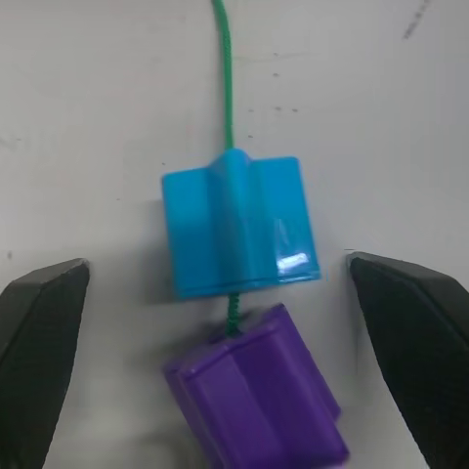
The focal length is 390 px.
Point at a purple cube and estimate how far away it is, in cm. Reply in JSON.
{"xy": [260, 401], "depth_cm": 7.7}
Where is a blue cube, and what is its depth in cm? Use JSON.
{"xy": [240, 224], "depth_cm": 8.2}
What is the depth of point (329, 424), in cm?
7.5
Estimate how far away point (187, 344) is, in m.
0.099
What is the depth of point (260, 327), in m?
0.078
